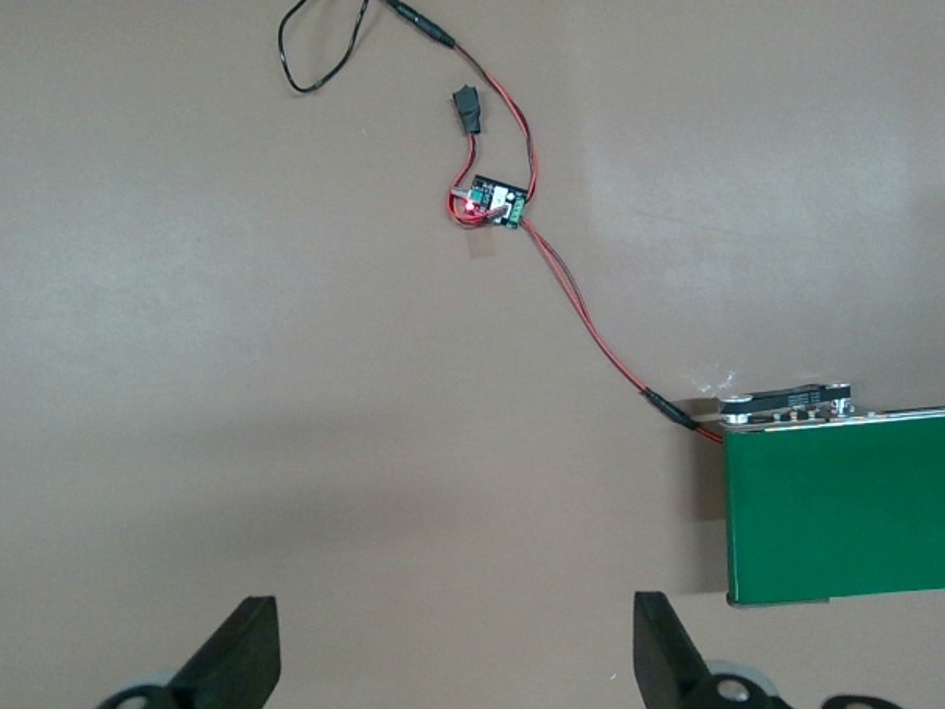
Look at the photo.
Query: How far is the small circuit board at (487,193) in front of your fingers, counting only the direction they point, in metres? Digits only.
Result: 0.380
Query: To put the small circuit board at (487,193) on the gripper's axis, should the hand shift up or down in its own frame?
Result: up
